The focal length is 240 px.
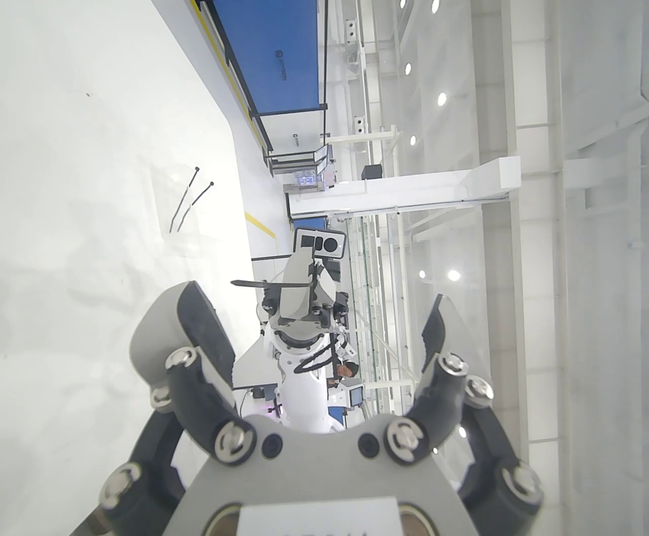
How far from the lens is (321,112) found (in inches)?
110.85

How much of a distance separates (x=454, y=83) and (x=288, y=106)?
8.405 feet

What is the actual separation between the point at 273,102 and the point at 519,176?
2.991m

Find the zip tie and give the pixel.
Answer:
[253,285]

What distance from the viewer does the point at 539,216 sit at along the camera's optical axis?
8.976 ft

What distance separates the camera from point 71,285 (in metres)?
0.183

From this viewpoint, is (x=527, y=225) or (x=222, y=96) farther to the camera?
(x=527, y=225)

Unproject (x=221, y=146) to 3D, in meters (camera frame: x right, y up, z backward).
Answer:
(-0.229, 0.316, -0.523)

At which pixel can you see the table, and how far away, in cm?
(77, 152), 19.6 cm

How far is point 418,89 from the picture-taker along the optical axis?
3.946 meters

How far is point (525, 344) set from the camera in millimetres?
2862

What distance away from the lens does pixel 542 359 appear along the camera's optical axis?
2829 millimetres

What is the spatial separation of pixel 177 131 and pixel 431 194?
12.634 feet

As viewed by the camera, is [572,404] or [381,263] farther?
[381,263]

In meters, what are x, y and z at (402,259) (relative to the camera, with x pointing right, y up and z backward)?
(1.772, 0.543, -4.967)

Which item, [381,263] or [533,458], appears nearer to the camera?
[533,458]

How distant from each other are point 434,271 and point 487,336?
54.99 inches

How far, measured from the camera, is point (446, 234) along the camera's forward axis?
4003 mm

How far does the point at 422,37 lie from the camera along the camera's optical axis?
3646 mm
